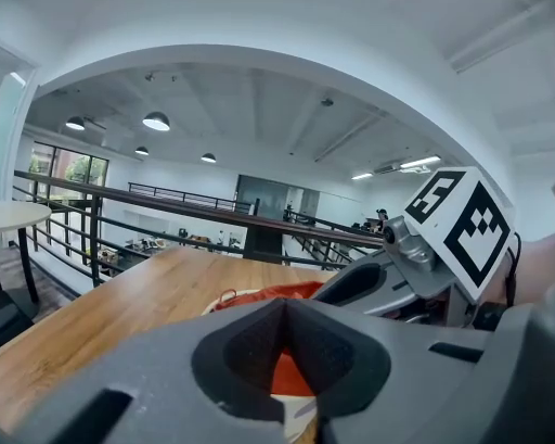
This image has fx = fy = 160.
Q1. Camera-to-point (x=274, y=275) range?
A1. 2.6 ft

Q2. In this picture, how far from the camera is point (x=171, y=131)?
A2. 17.5 ft

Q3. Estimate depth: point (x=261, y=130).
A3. 16.5 ft

